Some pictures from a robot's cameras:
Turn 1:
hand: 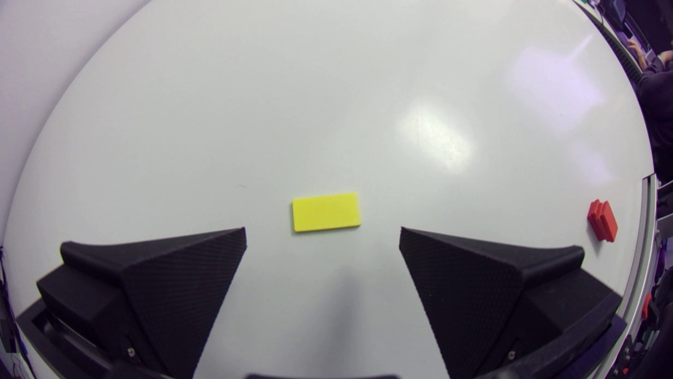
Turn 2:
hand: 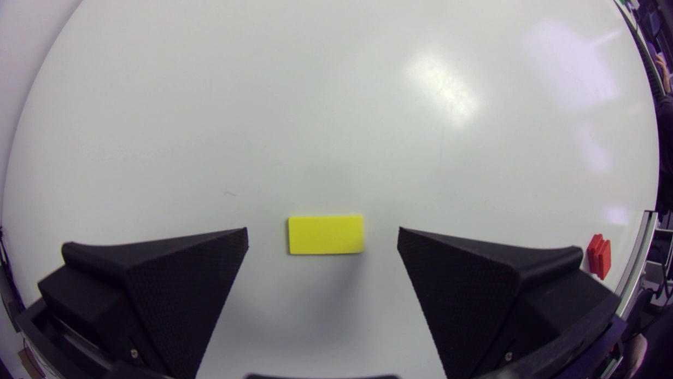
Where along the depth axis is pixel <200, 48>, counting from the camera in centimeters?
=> 13.5 cm
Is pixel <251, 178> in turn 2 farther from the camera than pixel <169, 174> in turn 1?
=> no
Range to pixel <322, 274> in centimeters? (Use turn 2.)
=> 14.3 cm
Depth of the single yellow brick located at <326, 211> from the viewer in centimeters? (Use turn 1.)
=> 15.7 cm
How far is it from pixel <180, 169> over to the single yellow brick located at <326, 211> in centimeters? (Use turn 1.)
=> 12.0 cm
